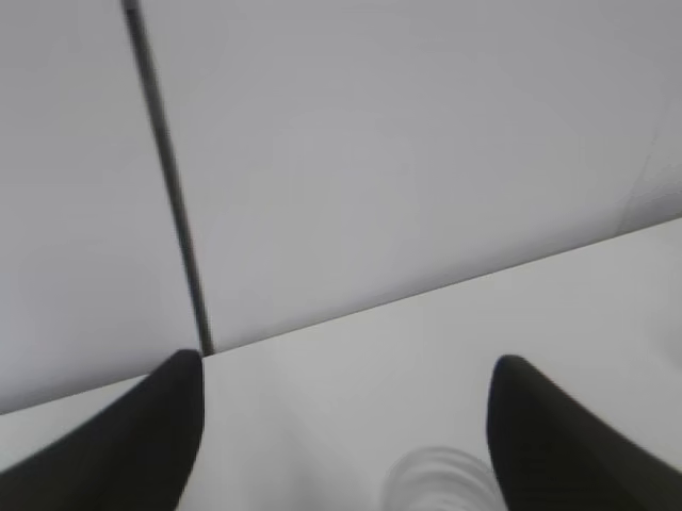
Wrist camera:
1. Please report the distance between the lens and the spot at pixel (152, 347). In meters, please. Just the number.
0.360
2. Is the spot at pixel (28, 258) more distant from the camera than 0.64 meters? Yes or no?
no
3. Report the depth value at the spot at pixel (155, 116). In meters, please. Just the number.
0.260
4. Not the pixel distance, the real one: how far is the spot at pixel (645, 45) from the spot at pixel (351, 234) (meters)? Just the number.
0.241
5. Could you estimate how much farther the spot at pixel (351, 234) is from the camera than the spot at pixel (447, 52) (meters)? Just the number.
0.062
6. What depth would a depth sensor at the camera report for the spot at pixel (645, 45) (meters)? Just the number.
0.364
